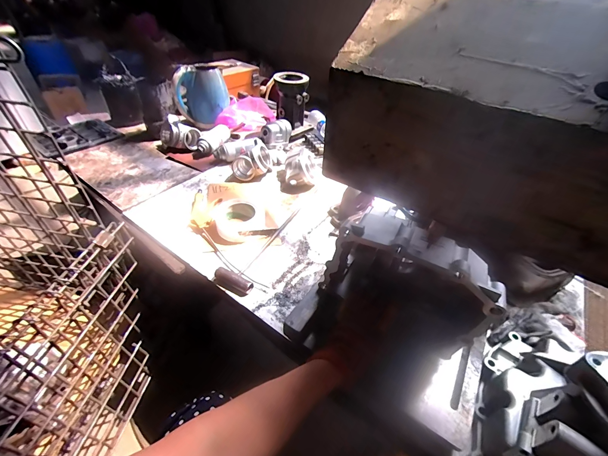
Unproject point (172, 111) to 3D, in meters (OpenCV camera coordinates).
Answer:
(-0.508, -0.452, 1.102)

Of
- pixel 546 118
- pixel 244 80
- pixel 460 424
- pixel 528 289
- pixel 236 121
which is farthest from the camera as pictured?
pixel 244 80

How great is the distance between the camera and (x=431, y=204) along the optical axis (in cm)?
26.4

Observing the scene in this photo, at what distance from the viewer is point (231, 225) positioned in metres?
0.72

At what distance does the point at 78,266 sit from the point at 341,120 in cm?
59.3

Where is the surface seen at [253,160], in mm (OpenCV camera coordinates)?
(-150, -203, 854)

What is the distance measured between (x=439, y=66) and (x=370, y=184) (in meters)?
0.11

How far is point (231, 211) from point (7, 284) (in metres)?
0.79

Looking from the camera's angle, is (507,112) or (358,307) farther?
(358,307)

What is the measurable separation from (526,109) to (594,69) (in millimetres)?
51

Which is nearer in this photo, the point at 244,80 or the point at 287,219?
the point at 287,219

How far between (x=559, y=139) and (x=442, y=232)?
0.19m

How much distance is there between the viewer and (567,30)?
0.652 ft

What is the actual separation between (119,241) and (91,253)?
0.08m

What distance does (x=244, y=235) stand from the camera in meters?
0.68

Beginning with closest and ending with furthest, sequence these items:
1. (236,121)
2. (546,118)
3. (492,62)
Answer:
1. (546,118)
2. (492,62)
3. (236,121)

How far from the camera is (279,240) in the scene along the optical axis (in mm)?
697

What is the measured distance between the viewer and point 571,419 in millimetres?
332

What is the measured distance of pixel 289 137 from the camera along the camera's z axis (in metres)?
1.05

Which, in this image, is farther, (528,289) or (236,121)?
(236,121)

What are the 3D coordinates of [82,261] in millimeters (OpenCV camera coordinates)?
(-456, 70, 588)

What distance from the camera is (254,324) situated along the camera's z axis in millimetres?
908

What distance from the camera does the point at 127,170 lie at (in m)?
0.89
